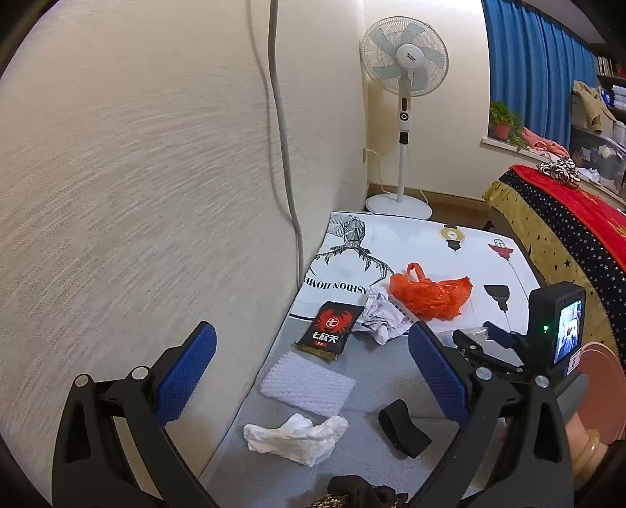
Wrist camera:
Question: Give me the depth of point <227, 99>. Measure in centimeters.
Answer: Estimated at 16 centimeters.

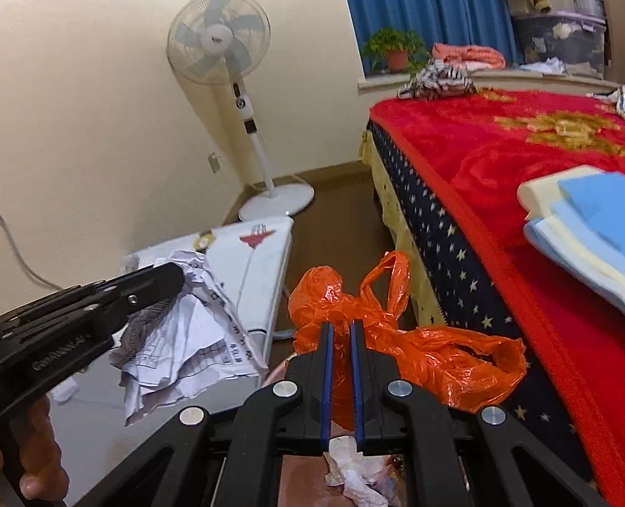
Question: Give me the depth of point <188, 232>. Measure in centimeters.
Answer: Estimated at 107 centimeters.

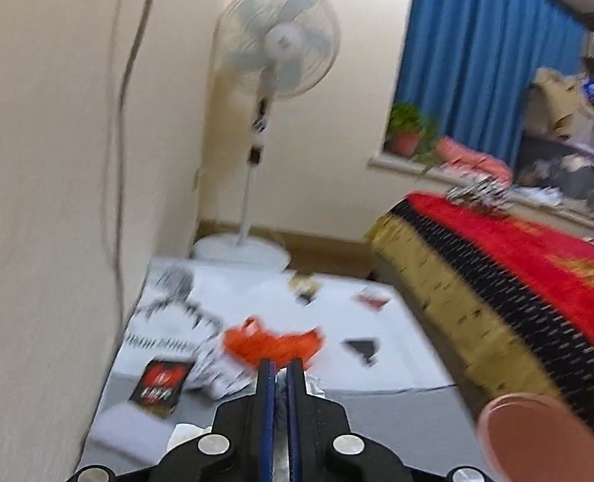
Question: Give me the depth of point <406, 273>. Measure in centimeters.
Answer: Estimated at 117 centimeters.

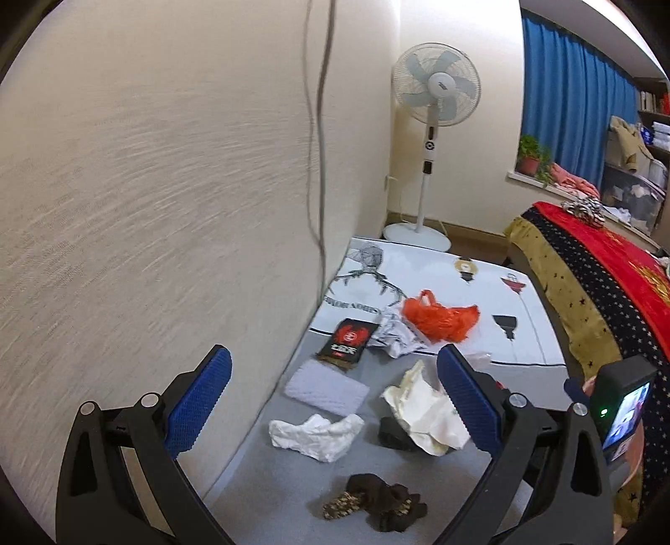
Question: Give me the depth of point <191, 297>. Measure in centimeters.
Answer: Estimated at 15 centimeters.

